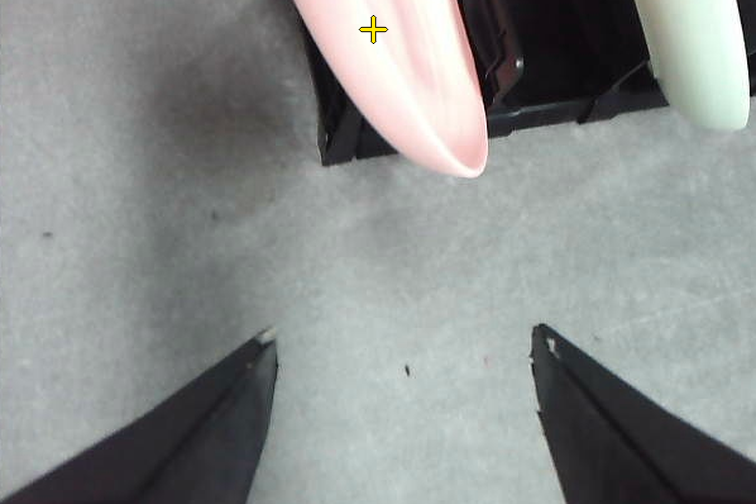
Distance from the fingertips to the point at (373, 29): 0.09 m.
